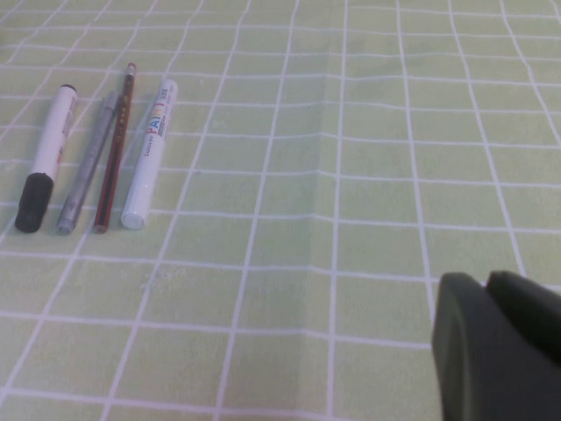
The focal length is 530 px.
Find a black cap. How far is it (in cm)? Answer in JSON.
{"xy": [38, 189], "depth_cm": 31.8}
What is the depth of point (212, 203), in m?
0.321
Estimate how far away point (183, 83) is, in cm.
42.3
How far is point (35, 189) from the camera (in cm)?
31.8
